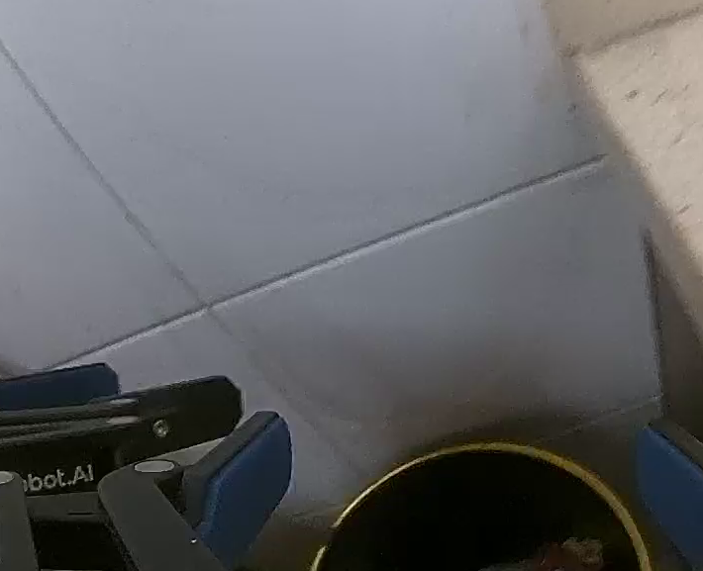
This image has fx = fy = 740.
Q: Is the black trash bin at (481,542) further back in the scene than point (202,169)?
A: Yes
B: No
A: A
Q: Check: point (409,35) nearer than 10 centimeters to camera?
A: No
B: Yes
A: A
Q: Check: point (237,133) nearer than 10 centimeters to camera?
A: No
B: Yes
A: A
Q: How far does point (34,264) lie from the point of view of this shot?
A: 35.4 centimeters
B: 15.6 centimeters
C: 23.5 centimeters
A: A
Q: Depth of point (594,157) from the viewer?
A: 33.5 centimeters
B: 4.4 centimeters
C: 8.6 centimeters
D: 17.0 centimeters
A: A
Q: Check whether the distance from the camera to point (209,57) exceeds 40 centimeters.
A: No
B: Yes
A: A
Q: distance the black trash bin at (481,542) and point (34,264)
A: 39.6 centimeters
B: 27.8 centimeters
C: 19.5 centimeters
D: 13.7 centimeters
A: A
